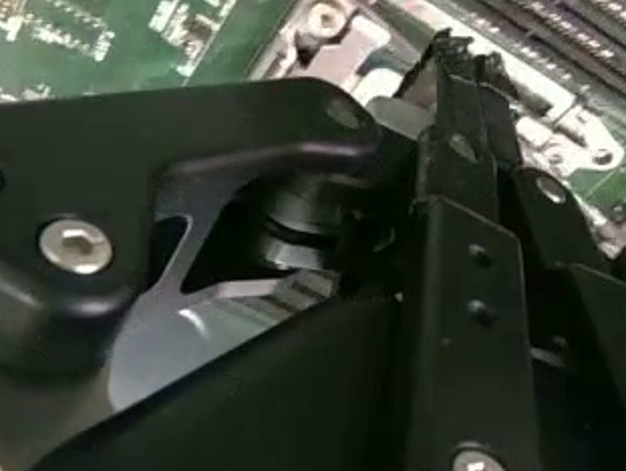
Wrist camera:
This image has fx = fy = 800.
I'd like the distance from the camera to point (115, 184). Report lengths in cm.
Approximately 8.2 centimeters.
I'd like the distance from the camera to point (568, 166). Report lengths in cm.
Approximately 20.2 centimeters.
I'd like the distance from the camera to point (419, 373). Report lengths in cm.
Approximately 7.3 centimeters.
I'd like the distance from the camera to point (453, 65). Report lengths in cm.
Approximately 14.3 centimeters.
I'd like the distance from the camera to point (608, 262). Report lengths in cm.
Approximately 11.1 centimeters.
I'd like the distance from the camera to point (584, 105). Report lengths in cm.
Approximately 19.2 centimeters.
Find the depth of point (451, 397). Report lengths in cm.
Approximately 7.1 centimeters.
distance point (419, 373) and point (608, 262)
Report lengths in cm.
Approximately 5.1 centimeters.
